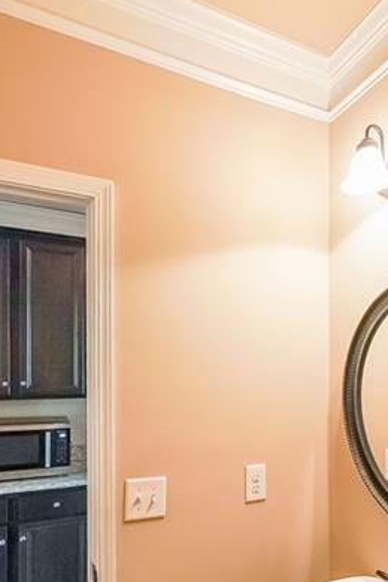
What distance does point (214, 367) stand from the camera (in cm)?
141

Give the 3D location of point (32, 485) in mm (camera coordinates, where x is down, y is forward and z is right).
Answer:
(1221, 2433, -996)

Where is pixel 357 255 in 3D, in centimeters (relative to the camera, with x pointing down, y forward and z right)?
(-11, 156, 61)

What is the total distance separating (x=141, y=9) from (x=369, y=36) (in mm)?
760

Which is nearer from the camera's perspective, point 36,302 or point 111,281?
point 111,281

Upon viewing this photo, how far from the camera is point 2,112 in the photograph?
1336mm

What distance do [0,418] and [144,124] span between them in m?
2.31

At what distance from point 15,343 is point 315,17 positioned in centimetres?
234

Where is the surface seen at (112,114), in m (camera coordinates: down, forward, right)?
(-0.52, 1.46, -0.24)

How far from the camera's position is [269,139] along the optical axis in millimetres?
1680

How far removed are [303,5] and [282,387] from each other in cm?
126

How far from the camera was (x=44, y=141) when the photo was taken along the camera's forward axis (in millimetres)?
1363

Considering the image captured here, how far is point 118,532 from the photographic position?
1174 millimetres

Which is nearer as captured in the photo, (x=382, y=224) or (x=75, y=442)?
(x=382, y=224)

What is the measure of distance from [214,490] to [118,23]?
1.52 meters

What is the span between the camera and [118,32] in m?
1.51

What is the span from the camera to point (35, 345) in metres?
2.83

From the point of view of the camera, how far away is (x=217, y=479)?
1334 millimetres

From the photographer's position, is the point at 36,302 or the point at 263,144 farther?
the point at 36,302

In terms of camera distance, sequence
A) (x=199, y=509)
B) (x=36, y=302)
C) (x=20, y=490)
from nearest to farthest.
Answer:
(x=199, y=509) → (x=20, y=490) → (x=36, y=302)

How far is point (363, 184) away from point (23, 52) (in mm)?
1078

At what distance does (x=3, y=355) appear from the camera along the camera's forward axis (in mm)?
2737

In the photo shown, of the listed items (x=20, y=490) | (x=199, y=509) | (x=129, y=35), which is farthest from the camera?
(x=20, y=490)
